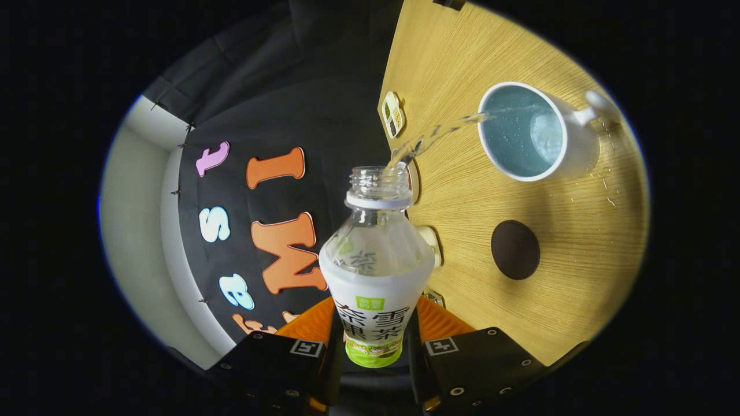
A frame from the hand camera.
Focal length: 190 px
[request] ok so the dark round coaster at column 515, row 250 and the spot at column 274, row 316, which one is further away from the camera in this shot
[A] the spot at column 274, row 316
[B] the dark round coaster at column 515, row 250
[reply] A
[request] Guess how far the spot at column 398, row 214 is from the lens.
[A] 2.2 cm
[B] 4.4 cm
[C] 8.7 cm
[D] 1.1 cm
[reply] C
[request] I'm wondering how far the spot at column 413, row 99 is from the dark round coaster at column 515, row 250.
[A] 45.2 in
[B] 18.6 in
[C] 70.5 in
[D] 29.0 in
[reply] B
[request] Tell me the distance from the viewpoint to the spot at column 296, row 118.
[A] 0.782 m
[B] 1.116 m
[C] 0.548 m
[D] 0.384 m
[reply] A
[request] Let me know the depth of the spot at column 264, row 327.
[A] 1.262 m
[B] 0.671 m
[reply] B
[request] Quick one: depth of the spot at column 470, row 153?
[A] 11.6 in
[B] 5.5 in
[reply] A
